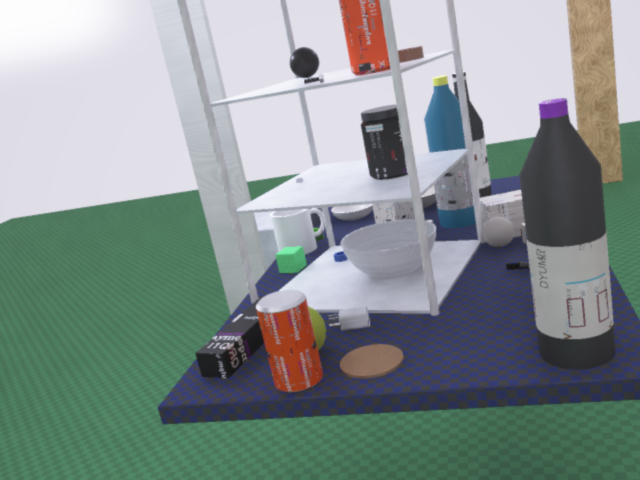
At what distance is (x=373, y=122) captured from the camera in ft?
3.510

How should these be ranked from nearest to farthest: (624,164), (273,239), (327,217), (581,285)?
(581,285) < (327,217) < (273,239) < (624,164)

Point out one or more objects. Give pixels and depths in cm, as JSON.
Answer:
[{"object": "mug", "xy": [296, 228], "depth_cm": 139.3}, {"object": "bowl", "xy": [384, 240], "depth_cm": 125.3}]

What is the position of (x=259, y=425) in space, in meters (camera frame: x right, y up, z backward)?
(-0.183, -0.561, -1.973)

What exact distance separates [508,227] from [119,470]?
1.353m

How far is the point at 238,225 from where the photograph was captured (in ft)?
3.606

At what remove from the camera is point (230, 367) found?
93.1cm

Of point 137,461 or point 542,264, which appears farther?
point 137,461

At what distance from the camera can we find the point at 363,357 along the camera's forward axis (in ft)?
2.945

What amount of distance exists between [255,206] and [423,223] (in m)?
0.301

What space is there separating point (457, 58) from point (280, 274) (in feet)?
1.748

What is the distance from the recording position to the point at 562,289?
74.5 cm

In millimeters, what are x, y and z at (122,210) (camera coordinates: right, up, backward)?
(-1768, 264, -5837)

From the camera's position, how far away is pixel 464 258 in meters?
1.182

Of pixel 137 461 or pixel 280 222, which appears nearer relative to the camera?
pixel 280 222

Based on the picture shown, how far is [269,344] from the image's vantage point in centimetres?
83.6

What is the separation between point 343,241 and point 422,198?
15.52 inches

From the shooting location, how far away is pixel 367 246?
1.244 meters
